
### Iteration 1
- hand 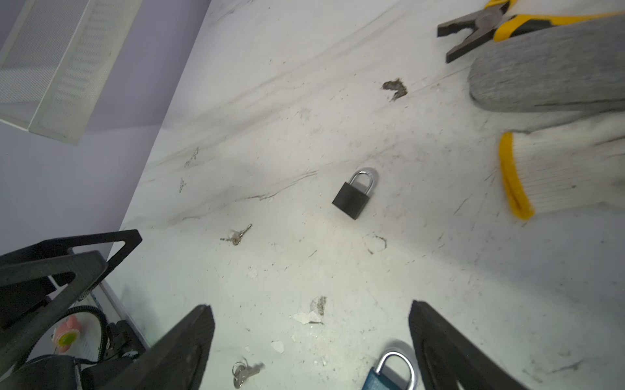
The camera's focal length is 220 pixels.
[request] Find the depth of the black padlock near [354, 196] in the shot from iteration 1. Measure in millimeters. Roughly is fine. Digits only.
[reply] 238

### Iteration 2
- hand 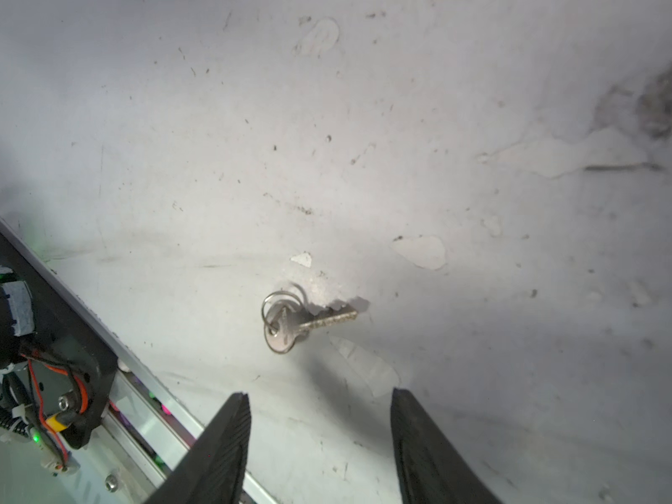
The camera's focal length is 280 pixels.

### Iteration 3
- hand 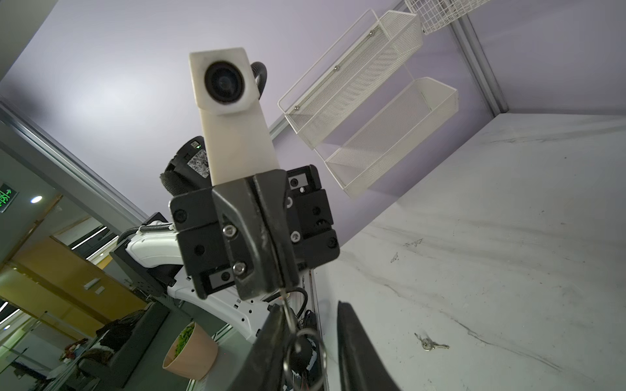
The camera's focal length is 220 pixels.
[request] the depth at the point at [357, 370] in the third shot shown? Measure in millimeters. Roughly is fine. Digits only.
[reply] 60
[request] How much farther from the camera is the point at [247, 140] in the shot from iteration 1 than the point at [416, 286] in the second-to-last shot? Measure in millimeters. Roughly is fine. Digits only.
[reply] 259

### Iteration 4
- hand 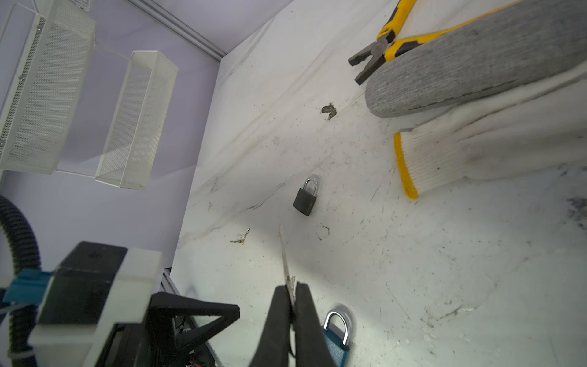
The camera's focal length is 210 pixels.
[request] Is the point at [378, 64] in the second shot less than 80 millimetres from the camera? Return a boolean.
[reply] False

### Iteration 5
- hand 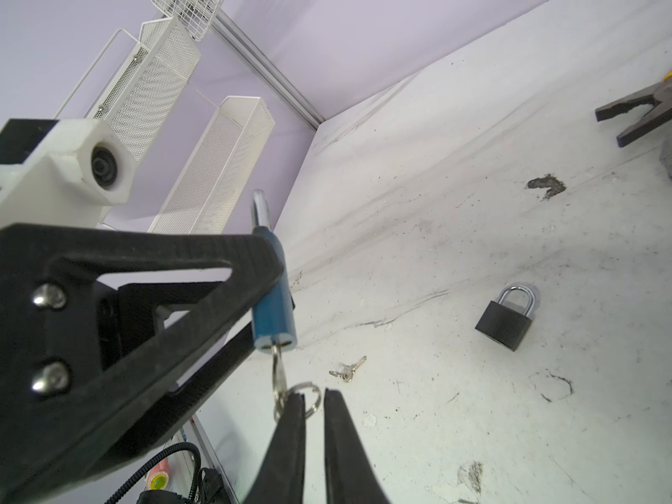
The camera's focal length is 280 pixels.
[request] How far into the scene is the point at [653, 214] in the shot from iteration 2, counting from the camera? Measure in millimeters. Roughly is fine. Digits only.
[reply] 81
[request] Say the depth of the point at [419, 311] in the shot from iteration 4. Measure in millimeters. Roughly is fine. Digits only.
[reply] 188
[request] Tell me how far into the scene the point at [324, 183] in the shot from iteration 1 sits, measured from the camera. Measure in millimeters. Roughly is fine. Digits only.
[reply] 272
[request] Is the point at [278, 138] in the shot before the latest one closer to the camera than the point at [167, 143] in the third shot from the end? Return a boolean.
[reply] True
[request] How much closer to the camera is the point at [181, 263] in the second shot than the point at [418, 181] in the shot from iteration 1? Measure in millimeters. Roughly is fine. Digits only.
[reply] 82
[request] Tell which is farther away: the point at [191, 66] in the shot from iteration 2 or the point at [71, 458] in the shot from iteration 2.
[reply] point at [71, 458] in the shot from iteration 2
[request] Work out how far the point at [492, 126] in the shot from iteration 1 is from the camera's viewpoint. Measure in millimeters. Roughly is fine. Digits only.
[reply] 202
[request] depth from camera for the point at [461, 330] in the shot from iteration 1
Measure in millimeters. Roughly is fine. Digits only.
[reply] 177
